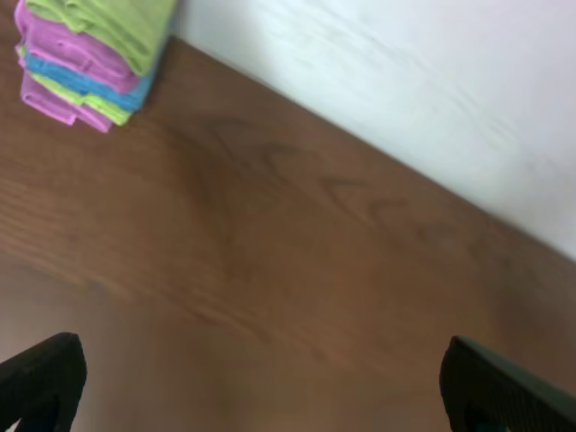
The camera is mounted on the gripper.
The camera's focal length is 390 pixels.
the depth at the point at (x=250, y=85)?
58.0 cm

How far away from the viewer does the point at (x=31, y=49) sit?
34.8 cm

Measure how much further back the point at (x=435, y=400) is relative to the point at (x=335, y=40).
11.3 cm

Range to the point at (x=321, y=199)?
60.0 cm

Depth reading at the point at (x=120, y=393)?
41.7 cm

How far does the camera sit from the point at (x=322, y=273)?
57.5 cm

